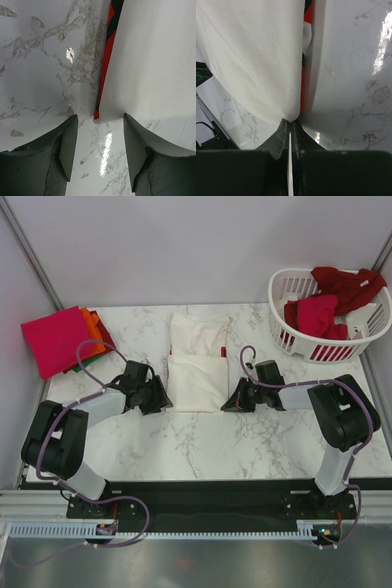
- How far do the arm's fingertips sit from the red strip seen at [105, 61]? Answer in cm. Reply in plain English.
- About 5.2 cm straight-line.
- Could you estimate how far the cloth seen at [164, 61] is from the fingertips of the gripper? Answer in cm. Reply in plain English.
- The gap is 8.3 cm.
